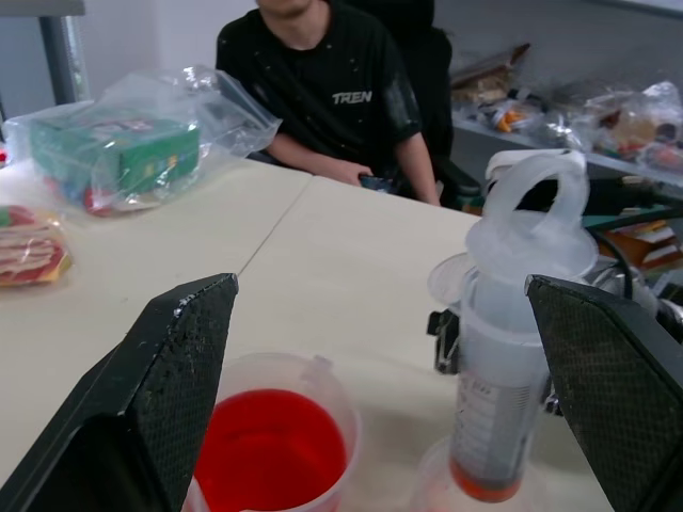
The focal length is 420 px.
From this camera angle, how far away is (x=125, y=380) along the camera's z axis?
0.192 ft

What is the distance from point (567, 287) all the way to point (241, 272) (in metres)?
0.402

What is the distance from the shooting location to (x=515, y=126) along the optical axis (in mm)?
1446

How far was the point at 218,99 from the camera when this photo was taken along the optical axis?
2.040 ft

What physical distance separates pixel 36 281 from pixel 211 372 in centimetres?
39.3

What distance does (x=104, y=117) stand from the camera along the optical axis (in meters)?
0.515

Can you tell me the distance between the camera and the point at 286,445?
246 millimetres

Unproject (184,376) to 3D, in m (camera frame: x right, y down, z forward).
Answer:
(-0.027, 0.020, 0.071)

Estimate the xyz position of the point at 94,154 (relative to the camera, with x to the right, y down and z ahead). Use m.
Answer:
(-0.276, -0.116, 0.464)

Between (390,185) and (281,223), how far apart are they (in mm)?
487

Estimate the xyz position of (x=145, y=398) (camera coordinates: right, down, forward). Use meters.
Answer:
(-0.028, 0.020, 0.059)

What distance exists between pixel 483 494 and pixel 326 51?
3.000ft

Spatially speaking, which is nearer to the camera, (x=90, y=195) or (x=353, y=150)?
(x=90, y=195)

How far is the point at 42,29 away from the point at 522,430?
95.3cm

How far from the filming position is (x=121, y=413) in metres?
0.055

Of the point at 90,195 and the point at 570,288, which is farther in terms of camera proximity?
the point at 90,195

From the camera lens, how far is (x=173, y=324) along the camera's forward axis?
6.8 centimetres

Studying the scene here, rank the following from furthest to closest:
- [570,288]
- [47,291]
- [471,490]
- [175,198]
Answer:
[175,198]
[47,291]
[471,490]
[570,288]

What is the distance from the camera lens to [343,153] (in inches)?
39.23

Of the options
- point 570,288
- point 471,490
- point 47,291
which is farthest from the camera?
point 47,291

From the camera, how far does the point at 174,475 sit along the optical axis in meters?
0.066

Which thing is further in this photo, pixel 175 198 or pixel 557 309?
pixel 175 198

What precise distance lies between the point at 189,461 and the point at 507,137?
5.219ft
